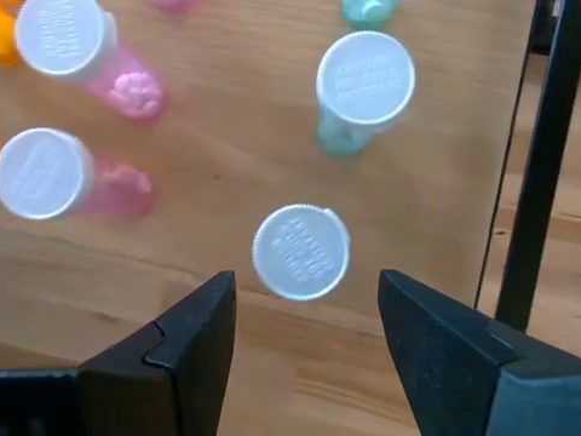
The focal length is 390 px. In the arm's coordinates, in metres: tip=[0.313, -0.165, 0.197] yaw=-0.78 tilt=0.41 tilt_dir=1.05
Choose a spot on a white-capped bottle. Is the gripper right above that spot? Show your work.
White-capped bottle: at (301, 250)
Spot straight below the gripper: (314, 285)
Error right in the image ~ -0.003 m
Error up in the image ~ 0.010 m
Image right, in the arm's axes = (cos(yaw), sin(yaw)) = (cos(-0.78), sin(-0.78)) = (0.711, -0.703)
Image up, in the arm's axes = (-sin(yaw), cos(yaw)) = (0.703, 0.711)
Move = error right * image right + error up * image up = -0.003 * (0.711, -0.703) + 0.010 * (0.703, 0.711) = (0.005, 0.009) m
Goal = tip + move = (0.313, -0.165) + (0.005, 0.009) = (0.318, -0.156) m
Distance to move = sqrt(0.005**2 + 0.009**2) = 0.010 m
Lined up (within 0.02 m)? 0.010 < 0.02, so yes
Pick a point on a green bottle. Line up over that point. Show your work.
Green bottle: at (364, 85)
Spot straight below the gripper: (314, 285)
Error right in the image ~ 0.014 m
Error up in the image ~ 0.054 m
Image right, in the arm's axes = (cos(yaw), sin(yaw)) = (cos(-0.78), sin(-0.78)) = (0.711, -0.703)
Image up, in the arm's axes = (-sin(yaw), cos(yaw)) = (0.703, 0.711)
Move = error right * image right + error up * image up = 0.014 * (0.711, -0.703) + 0.054 * (0.703, 0.711) = (0.048, 0.029) m
Goal = tip + move = (0.313, -0.165) + (0.048, 0.029) = (0.361, -0.136) m
Distance to move = sqrt(0.048**2 + 0.029**2) = 0.056 m
Lined up already (within 0.02 m)? 0.056 >= 0.02, so no
